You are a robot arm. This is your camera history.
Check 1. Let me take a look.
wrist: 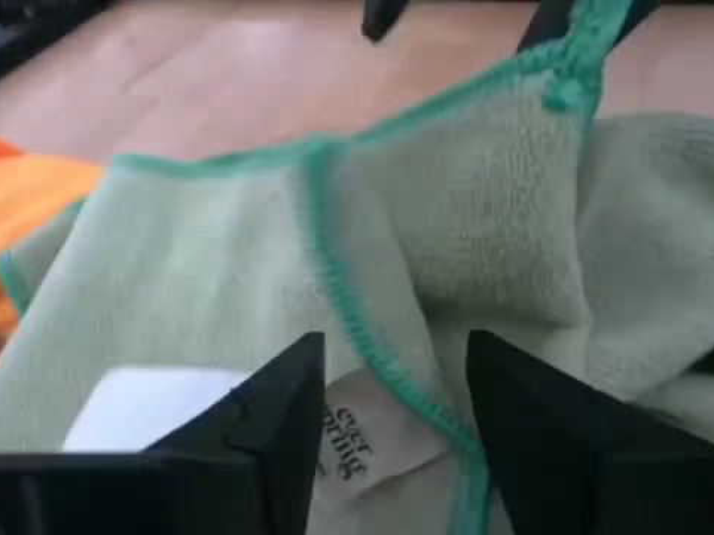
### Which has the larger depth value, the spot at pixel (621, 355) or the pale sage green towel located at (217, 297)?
the pale sage green towel located at (217, 297)

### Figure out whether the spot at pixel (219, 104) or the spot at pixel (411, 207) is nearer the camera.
the spot at pixel (411, 207)

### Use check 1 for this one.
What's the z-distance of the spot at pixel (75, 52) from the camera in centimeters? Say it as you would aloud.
thirty-nine centimetres

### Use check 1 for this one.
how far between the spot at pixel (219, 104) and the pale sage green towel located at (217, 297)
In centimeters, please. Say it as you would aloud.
twenty centimetres

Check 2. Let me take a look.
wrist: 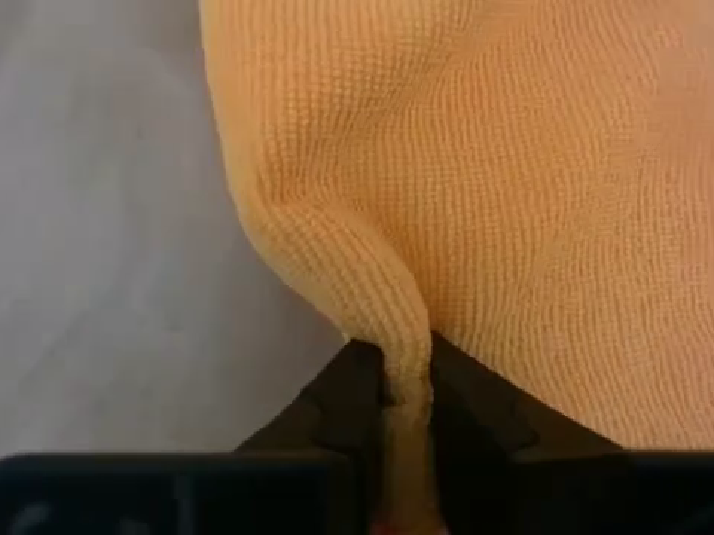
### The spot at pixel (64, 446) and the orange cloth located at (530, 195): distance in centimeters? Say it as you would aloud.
twelve centimetres

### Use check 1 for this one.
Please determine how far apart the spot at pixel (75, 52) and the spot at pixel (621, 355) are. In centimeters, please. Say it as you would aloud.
forty-four centimetres

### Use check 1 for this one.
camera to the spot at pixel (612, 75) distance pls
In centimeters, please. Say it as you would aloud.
twenty-seven centimetres

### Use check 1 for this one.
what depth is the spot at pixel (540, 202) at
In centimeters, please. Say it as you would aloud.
ten centimetres

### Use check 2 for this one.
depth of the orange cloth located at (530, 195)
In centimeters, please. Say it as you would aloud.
eleven centimetres

